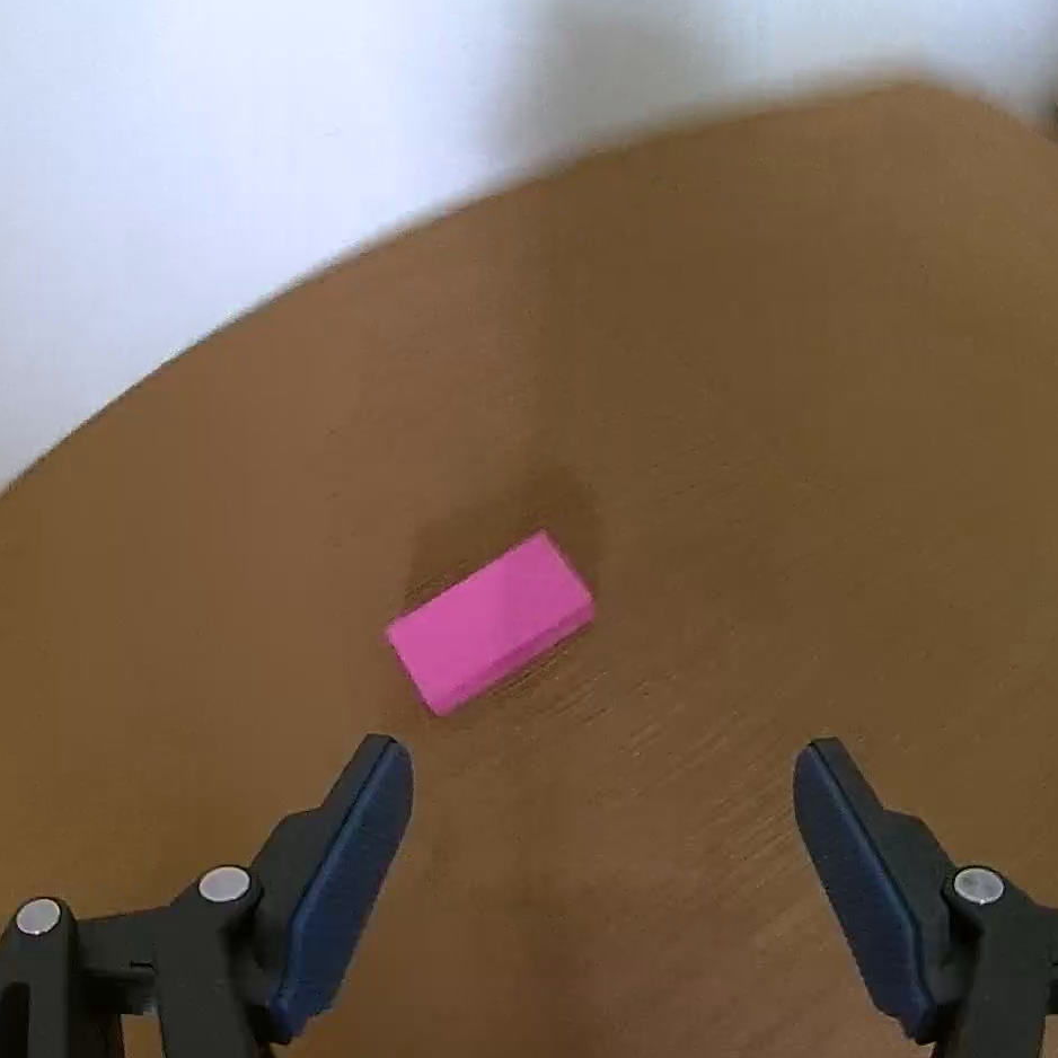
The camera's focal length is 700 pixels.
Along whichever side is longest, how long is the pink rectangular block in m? 0.07 m.
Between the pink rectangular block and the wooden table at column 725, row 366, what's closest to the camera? The pink rectangular block.
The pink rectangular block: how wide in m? 0.04 m.
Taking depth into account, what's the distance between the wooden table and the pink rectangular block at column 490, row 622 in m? 0.15 m.
